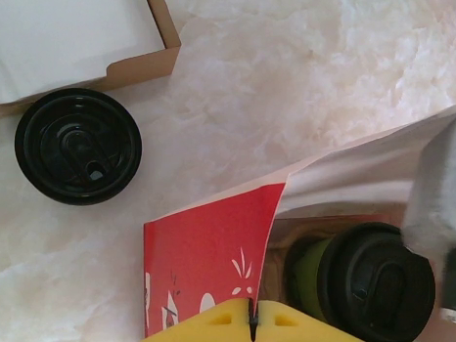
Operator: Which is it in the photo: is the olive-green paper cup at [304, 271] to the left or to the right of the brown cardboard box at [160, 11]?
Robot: Right.
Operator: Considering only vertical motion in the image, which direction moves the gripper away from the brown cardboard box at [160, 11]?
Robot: Down.
